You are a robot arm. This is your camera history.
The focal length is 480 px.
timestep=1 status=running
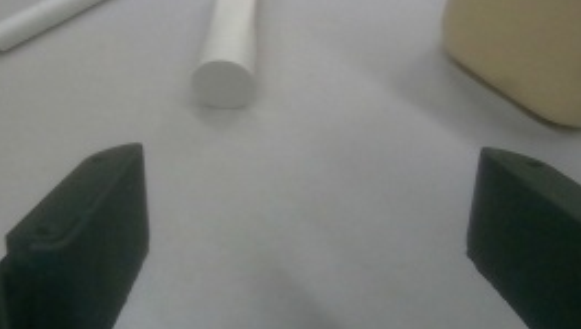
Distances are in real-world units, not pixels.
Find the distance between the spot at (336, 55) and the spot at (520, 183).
6 inches
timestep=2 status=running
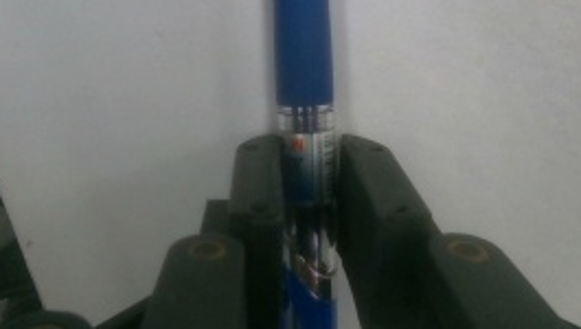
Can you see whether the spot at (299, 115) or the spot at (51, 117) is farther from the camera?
the spot at (51, 117)
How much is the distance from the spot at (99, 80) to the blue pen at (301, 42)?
2 inches
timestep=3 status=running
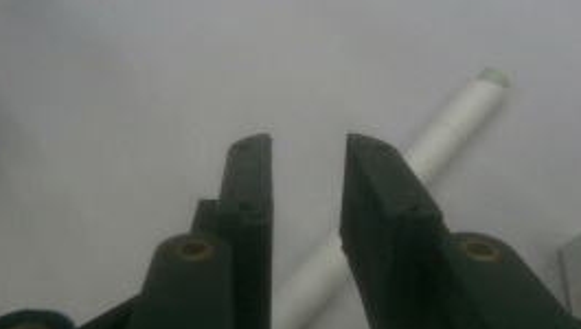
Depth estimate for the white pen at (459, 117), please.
7 inches
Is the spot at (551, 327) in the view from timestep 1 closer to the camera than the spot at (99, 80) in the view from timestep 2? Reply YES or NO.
YES
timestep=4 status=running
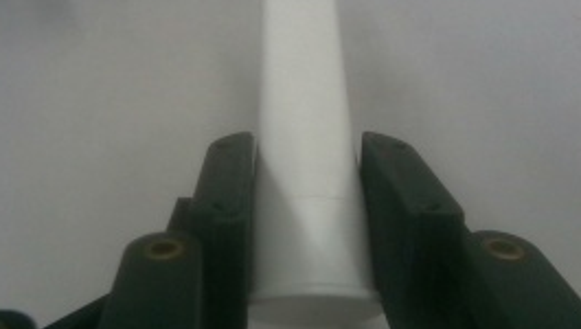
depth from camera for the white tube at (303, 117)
3 inches
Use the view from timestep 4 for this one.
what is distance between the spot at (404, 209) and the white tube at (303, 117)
1 inch
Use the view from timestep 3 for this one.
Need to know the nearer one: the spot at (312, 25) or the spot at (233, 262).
the spot at (233, 262)
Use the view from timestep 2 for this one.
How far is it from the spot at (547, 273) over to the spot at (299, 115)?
3 inches
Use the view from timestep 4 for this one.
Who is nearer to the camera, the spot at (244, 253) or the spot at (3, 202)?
the spot at (244, 253)
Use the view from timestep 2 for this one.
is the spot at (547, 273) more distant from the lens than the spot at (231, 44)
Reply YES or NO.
YES
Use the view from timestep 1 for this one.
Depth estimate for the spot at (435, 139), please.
8 inches
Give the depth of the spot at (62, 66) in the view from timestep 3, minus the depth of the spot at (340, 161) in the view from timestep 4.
4 inches
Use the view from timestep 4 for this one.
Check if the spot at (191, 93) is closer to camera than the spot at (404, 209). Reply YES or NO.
NO
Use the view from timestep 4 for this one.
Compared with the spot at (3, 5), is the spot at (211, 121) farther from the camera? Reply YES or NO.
NO
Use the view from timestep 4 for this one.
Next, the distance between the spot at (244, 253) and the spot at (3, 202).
5 inches
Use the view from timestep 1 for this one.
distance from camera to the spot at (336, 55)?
9 inches
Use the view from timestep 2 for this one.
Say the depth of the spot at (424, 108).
4 inches
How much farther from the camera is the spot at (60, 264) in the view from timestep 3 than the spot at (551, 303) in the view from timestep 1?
3 inches
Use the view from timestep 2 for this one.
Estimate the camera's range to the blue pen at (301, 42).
4 inches
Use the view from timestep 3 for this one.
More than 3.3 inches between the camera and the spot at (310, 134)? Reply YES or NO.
YES
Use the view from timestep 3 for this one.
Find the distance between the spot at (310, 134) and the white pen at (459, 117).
2 inches
